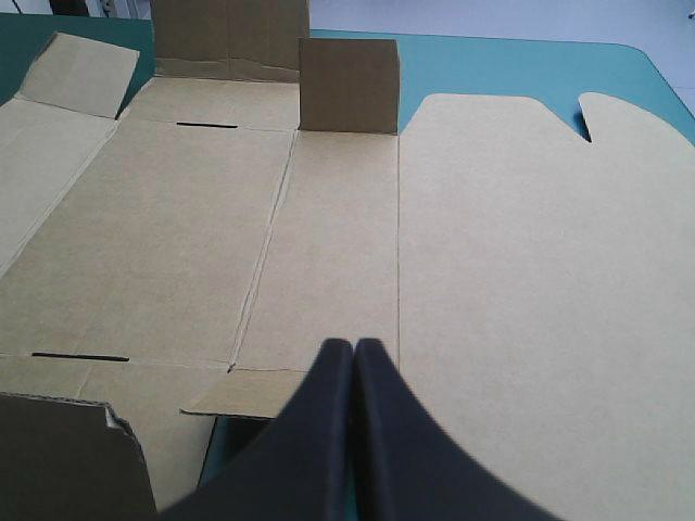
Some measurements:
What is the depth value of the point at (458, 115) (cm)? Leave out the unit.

55.5

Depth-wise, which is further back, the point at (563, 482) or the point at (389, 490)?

point at (563, 482)

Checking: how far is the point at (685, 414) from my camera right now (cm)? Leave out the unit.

30.6

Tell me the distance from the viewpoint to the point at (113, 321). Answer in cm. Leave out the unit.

34.1

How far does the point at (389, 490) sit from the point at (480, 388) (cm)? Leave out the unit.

26.6

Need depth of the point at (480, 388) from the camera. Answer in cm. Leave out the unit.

31.5

